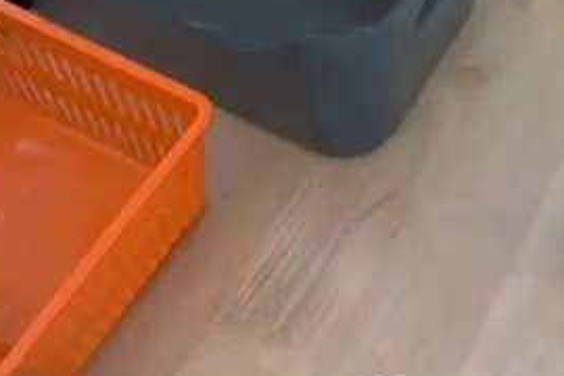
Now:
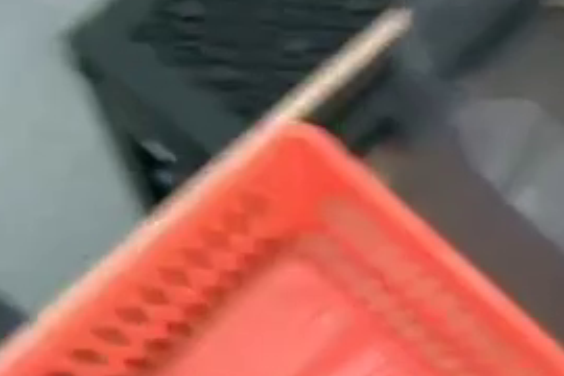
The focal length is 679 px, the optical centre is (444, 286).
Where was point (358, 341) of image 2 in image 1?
[20, 129]
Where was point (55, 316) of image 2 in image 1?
out of view
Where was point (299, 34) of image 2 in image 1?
hidden
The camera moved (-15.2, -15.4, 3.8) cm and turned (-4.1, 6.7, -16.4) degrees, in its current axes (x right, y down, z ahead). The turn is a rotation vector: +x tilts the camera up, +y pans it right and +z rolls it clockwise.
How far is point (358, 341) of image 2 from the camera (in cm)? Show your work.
In image 1: (20, 129)
Lens distortion: small
Without the rotation = (20, 129) rotated by (4.1, -6.7, 16.4) degrees = (-34, -77)
Disparity in y = -77 - 341 = -418 px
Pixels from centre = -77 - 286 = -363 px
Depth = (focal length · move down - pixels from centre · move ahead) / disparity = (679 · (-15.4) - (-363) · 3.8) / (-418) = (-10456.6 - (-1379.4)) / (-418) = -9077.2 / (-418) = 21.7 cm
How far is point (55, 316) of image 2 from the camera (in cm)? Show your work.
In image 1: out of view, so can't triangulate
Depth ≈ 14.3 cm
